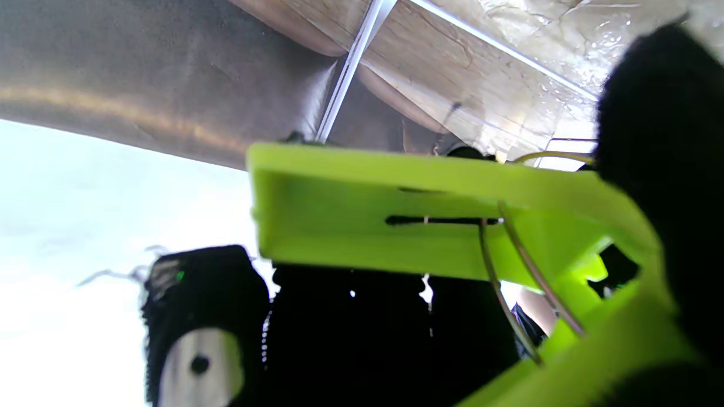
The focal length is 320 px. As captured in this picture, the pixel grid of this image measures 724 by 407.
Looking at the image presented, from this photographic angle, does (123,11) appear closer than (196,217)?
Yes

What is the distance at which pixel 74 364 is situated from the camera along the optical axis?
1.096 feet

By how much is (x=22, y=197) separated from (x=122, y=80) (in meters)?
0.133

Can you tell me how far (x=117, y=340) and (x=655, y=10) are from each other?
0.537 m

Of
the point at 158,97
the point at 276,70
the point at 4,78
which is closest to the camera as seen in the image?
the point at 4,78

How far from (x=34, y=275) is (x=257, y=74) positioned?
30.7 cm

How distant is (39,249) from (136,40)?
21.4cm

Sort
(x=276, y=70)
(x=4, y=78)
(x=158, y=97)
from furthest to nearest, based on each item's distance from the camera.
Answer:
(x=276, y=70)
(x=158, y=97)
(x=4, y=78)

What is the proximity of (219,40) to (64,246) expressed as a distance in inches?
10.39

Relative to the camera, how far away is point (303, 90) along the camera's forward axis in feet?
1.538

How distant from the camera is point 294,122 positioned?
1.544ft

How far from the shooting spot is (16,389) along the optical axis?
0.300m

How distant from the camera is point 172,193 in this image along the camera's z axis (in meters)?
0.368

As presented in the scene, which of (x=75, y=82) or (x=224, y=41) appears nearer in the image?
(x=75, y=82)

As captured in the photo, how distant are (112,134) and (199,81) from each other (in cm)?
10.5

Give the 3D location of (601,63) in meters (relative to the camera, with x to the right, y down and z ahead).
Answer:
(0.166, -0.097, 0.217)

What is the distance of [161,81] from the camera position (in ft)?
1.095

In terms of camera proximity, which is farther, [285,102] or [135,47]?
[285,102]

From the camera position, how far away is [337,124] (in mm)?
537

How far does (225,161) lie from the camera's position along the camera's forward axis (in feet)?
1.332

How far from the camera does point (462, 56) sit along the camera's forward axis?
0.303 metres

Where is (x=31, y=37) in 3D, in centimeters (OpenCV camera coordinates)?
(-26.7, -13.5, 25.7)

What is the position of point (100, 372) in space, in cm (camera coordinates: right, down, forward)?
(-29.1, 18.8, 35.5)
